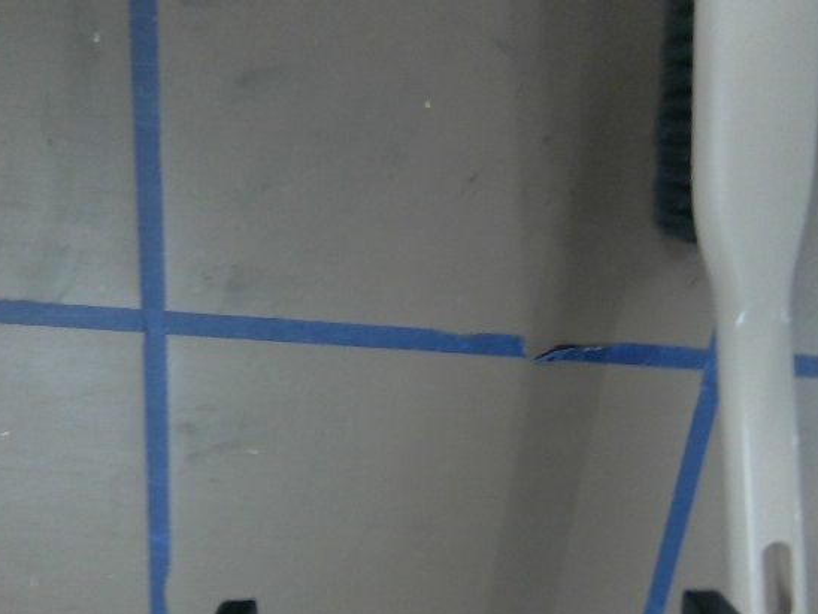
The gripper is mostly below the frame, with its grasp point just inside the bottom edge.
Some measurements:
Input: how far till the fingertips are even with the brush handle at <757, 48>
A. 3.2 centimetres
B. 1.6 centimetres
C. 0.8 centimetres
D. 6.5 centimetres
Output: D
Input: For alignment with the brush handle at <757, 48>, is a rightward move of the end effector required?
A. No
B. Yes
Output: B
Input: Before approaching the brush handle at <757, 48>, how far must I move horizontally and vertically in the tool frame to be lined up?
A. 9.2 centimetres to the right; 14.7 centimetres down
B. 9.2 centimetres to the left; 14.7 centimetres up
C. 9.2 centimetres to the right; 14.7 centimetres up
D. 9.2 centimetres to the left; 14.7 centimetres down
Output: C
